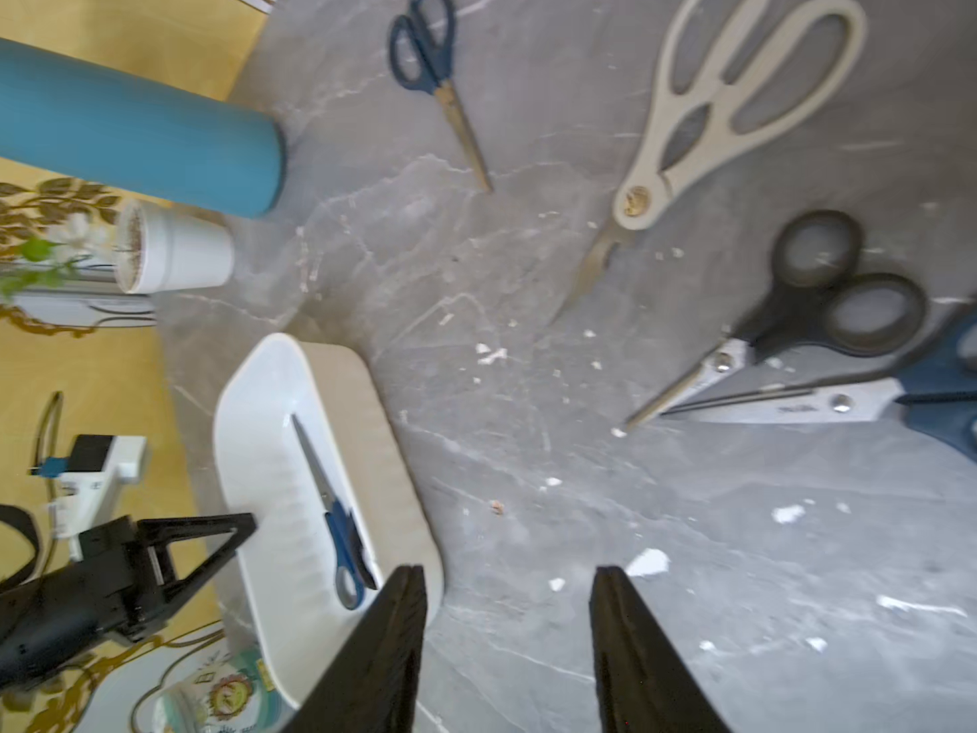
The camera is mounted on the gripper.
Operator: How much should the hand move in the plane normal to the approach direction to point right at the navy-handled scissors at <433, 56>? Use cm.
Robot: 5.0 left and 10.9 up
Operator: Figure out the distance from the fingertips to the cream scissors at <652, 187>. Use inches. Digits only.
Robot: 8.3
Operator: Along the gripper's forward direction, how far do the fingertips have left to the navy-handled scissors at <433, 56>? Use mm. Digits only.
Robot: 314
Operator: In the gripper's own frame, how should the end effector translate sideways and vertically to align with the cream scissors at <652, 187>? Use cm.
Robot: 8.1 right and 4.4 up
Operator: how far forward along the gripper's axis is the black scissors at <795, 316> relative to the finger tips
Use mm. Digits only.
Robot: 127
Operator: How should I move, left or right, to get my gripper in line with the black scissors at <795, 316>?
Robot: right
